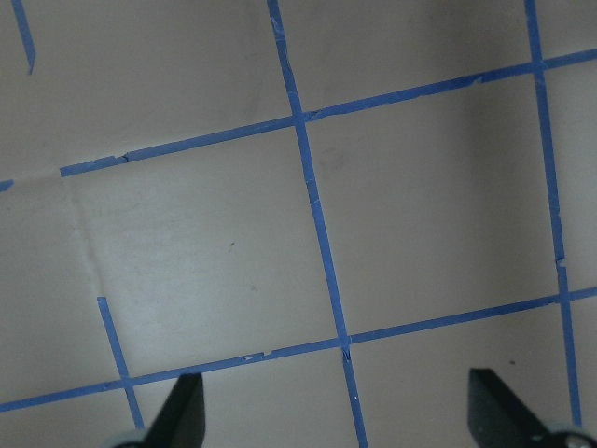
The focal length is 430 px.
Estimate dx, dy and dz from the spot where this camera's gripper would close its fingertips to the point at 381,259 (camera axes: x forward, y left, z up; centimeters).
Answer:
(29.7, -7.3, 2.1)

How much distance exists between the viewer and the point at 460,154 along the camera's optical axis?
0.44 meters

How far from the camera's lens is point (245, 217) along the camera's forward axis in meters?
0.45

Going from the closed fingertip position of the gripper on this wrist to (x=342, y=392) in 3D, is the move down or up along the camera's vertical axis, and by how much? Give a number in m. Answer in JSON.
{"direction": "down", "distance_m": 0.130}

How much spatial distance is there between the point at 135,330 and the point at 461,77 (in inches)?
16.86

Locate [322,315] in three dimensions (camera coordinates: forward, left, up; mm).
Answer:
(468, -24, -99)

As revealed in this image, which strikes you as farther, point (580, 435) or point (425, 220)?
point (425, 220)

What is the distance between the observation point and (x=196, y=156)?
0.44 m

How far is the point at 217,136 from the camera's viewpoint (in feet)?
1.44

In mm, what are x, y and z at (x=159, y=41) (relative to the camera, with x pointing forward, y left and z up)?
(422, 138, 178)

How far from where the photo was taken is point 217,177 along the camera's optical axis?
1.458 ft

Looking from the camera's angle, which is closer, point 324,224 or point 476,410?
point 476,410

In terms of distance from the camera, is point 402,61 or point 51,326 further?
point 51,326

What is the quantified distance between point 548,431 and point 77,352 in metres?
0.49

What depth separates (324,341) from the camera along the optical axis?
47.3cm

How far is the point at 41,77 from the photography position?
42.9 cm

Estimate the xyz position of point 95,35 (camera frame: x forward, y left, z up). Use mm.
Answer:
(422, 200, 184)

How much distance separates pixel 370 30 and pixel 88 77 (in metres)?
0.28

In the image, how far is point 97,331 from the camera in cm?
47.4

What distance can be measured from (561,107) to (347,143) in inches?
8.39

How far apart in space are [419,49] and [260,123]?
170 mm

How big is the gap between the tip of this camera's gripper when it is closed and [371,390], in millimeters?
353

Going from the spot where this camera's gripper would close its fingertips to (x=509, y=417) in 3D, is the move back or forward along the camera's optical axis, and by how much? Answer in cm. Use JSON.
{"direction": "back", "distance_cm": 4.6}

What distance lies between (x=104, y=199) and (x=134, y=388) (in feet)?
0.70

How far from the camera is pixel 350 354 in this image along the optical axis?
1.560 ft

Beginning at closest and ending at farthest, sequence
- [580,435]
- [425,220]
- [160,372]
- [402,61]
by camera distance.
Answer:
[580,435], [402,61], [425,220], [160,372]

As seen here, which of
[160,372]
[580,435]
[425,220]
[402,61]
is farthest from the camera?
[160,372]
